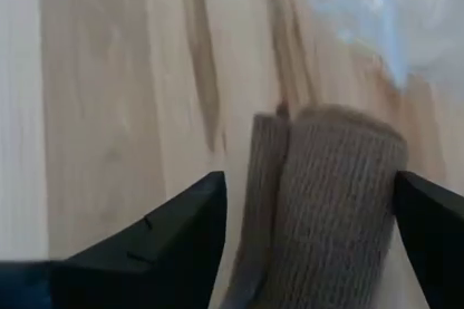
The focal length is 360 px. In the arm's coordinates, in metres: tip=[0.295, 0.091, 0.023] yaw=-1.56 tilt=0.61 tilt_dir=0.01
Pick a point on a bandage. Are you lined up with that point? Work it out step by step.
Bandage: at (324, 208)
Where the gripper would land if lowered straight down: (316, 191)
Gap right in the picture: about 0.002 m
Gap up in the picture: about -0.005 m
Picture right, in the arm's axes = (cos(yaw), sin(yaw)) = (cos(-1.56), sin(-1.56)) = (0.011, -1.000)
Picture up, in the arm's axes = (-sin(yaw), cos(yaw)) = (1.000, 0.011)
Move = gap right * picture right + gap up * picture up = 0.002 * (0.011, -1.000) + (-0.005) * (1.000, 0.011) = (-0.005, -0.002) m
New position = tip + move = (0.295, 0.091) + (-0.005, -0.002) = (0.290, 0.089) m
Distance to move = sqrt((-0.005)^2 + (-0.002)^2) = 0.005 m
Lined up (within 0.02 m)? 0.005 < 0.02, so yes
